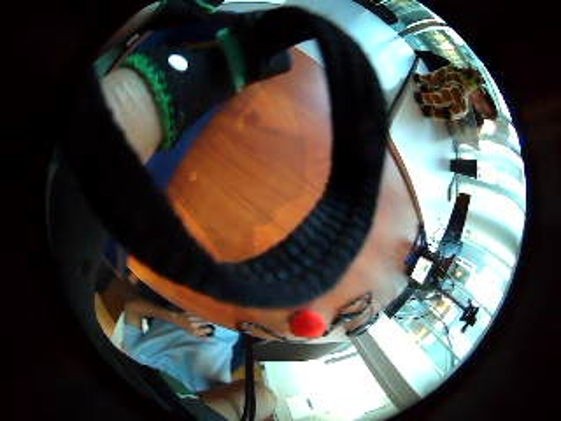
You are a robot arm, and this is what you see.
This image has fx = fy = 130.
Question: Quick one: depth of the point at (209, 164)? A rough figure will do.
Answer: The depth is 0.18 m.

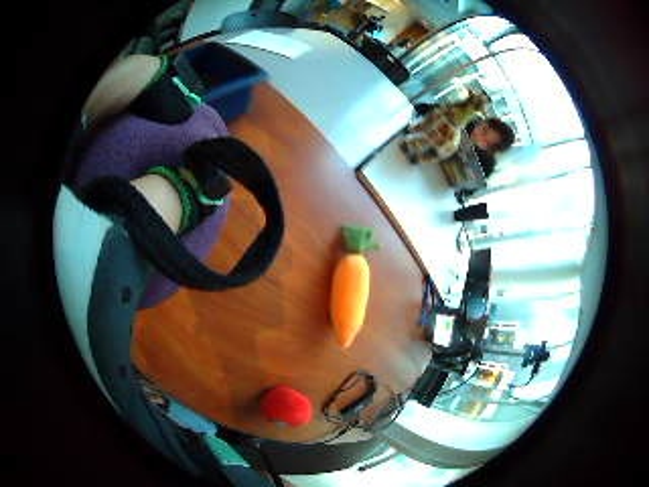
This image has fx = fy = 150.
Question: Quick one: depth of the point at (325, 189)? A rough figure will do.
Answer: The depth is 0.29 m.

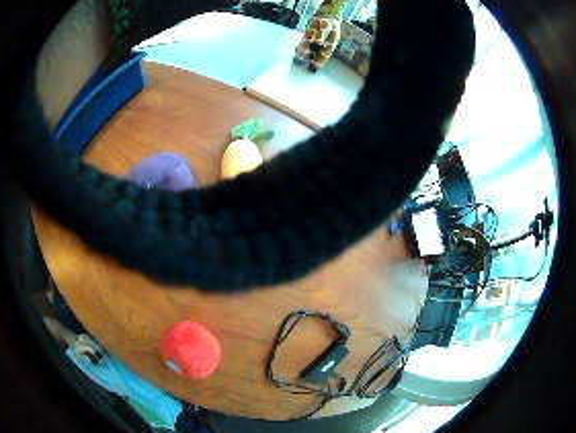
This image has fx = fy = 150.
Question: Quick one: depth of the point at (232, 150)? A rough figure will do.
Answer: The depth is 0.21 m.

